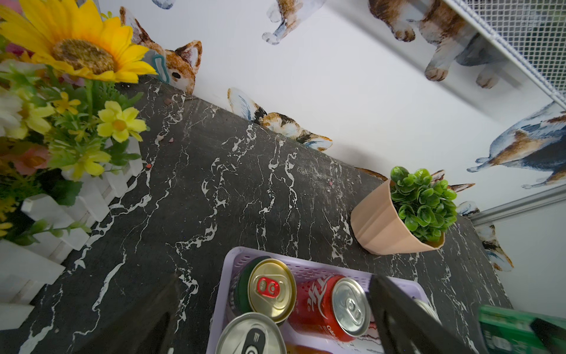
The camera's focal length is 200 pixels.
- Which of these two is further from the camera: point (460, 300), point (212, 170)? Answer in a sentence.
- In terms of distance to the camera, between point (460, 300) and point (212, 170) the larger belongs to point (460, 300).
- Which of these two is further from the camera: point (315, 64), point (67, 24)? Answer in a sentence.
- In terms of distance to the camera, between point (315, 64) and point (67, 24) the larger belongs to point (315, 64).
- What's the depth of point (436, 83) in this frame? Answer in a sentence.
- The distance between the lens and point (436, 83) is 392 mm.
